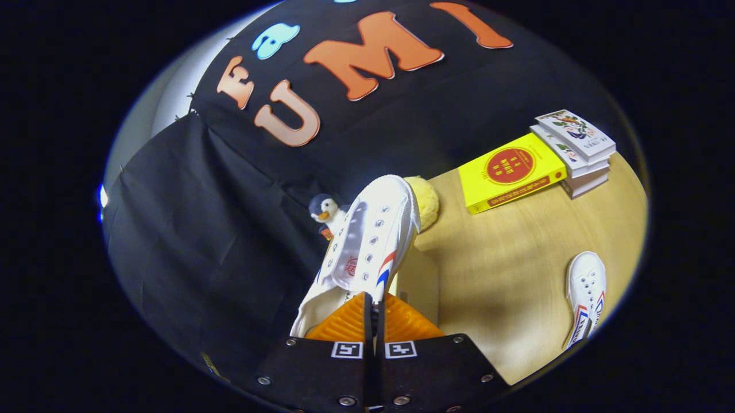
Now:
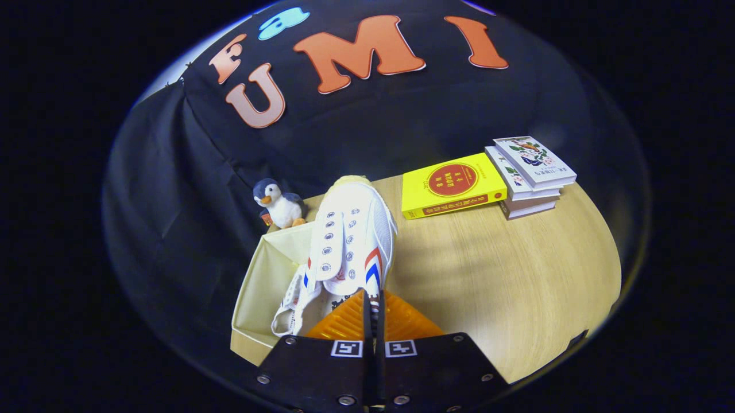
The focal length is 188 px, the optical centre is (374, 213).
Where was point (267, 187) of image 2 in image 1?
[323, 202]
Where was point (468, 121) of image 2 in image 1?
[504, 104]
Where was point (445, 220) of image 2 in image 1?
[511, 209]
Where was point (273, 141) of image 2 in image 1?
[317, 157]
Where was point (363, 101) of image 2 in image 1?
[396, 101]
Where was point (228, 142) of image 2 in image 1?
[269, 165]
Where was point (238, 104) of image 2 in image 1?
[270, 126]
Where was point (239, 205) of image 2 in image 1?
[297, 224]
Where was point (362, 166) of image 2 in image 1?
[414, 167]
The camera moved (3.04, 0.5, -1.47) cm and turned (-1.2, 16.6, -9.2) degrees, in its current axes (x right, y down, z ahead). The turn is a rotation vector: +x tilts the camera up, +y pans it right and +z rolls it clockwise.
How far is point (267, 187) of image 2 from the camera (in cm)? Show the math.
Match in image 1: (323, 202)
Lens distortion: too large to triangulate
Depth ≈ 53.0 cm
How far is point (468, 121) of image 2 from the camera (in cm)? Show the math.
Match in image 1: (504, 104)
Lens distortion: too large to triangulate
Depth ≈ 49.2 cm
